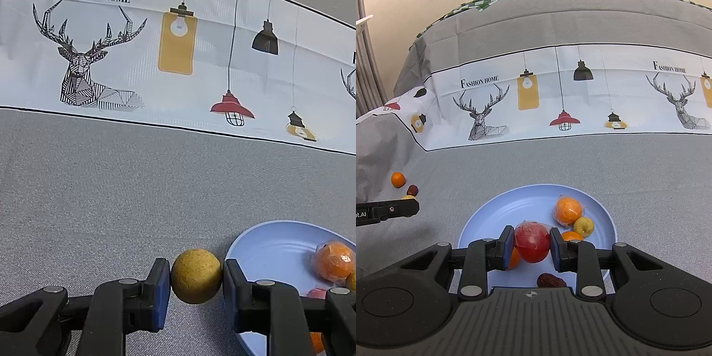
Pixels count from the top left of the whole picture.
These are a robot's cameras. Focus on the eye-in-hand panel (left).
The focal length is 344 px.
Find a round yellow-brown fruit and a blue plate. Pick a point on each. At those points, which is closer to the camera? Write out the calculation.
Round yellow-brown fruit: pixel (197, 276), depth ≈ 13.9 cm
Blue plate: pixel (268, 249), depth ≈ 32.9 cm
Compare the depths: 13.9 < 32.9
Closer to the camera: round yellow-brown fruit
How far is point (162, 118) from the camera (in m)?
0.497
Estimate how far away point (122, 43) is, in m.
0.517
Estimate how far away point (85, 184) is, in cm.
33.7
